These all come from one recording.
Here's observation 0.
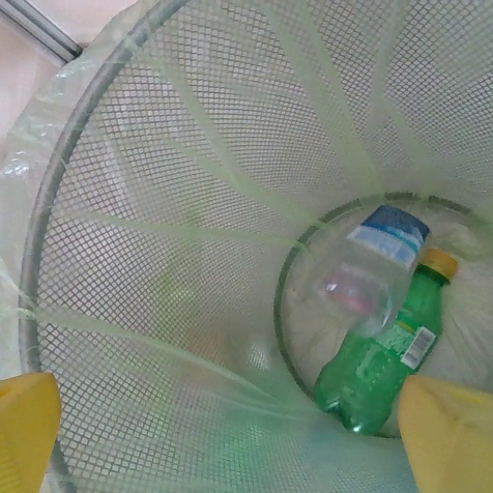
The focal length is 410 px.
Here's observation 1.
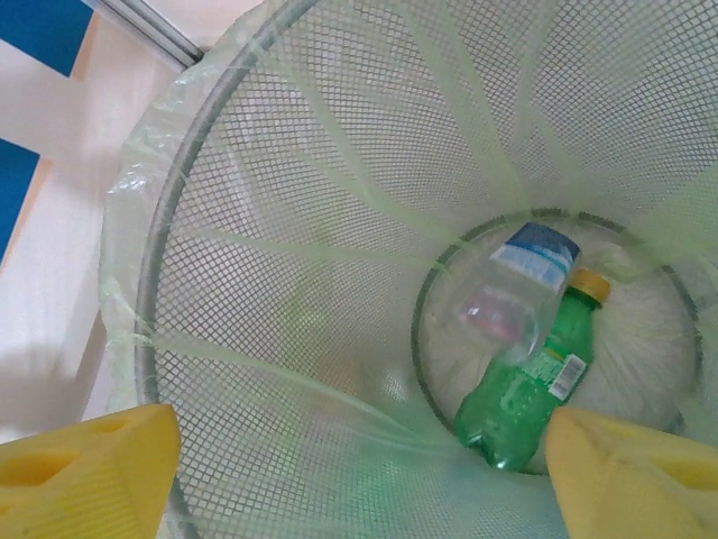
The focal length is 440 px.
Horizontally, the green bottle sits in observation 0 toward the right.
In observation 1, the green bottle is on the right.
